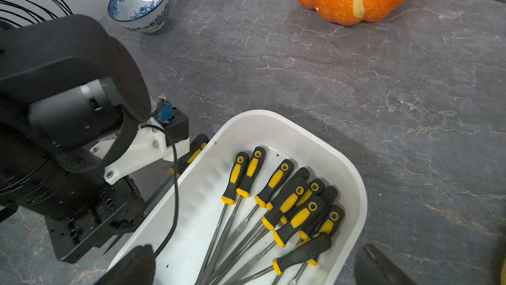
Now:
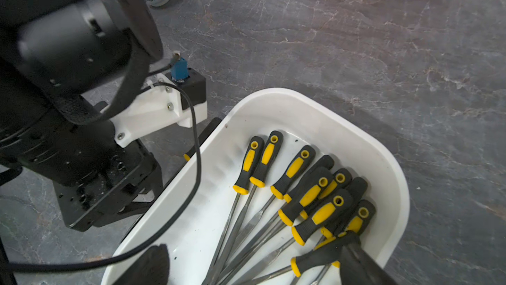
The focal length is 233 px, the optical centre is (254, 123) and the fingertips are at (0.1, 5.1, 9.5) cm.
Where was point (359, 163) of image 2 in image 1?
[330, 174]
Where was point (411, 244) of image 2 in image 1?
[375, 243]
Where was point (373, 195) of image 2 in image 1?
[342, 201]
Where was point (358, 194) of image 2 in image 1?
[329, 200]
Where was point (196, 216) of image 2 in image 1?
[188, 226]
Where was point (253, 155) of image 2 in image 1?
[240, 169]
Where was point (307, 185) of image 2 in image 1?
[286, 193]
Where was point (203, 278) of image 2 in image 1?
[193, 282]
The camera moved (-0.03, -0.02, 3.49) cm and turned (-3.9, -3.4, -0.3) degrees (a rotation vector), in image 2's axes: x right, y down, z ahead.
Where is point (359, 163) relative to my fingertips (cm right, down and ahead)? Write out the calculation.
Match in image 1: (330, 174)
Lens distortion: small
With the camera's turn undone = (330, 174) rotated by (3.9, 3.4, 0.3) degrees = (344, 159)
Parallax in x = 344 − 359 = -15 px
Pixels from centre = 344 − 254 = 90 px
Depth = (focal length × move right − pixels from centre × move ahead) ÷ parallax = (233 × (-0.03) − 90 × 3.49) ÷ (-15) = (-6.99 − 314.1) ÷ (-15) = -321.09 ÷ (-15) = 21.4 cm
Right of the camera ≈ 9.7 cm
Down from the camera ≈ 3.4 cm
From the fingertips = (right, down, depth) − fingertips = (9.7, 3.4, 21.4) − (0.1, 5.1, 9.5) = (9.6, -1.7, 11.9) cm
Would the fingertips close on that exact spot? no
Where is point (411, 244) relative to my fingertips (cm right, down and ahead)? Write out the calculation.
Match in image 1: (375, 243)
Lens distortion: small
With the camera's turn undone = (375, 243) rotated by (3.9, 3.4, 0.3) degrees = (388, 228)
Parallax in x = 388 − 411 = -23 px
Pixels from centre = 388 − 254 = 134 px
Depth = (focal length × move right − pixels from centre × move ahead) ÷ parallax = (233 × (-0.03) − 134 × 3.49) ÷ (-23) = (-6.99 − 467.66) ÷ (-23) = -474.65 ÷ (-23) = 20.6 cm
Right of the camera ≈ 13.9 cm
Down from the camera ≈ 10.0 cm
From the fingertips = (right, down, depth) − fingertips = (13.9, 10.0, 20.6) − (0.1, 5.1, 9.5) = (13.8, 4.9, 11.1) cm
Would the fingertips close on that exact spot? no
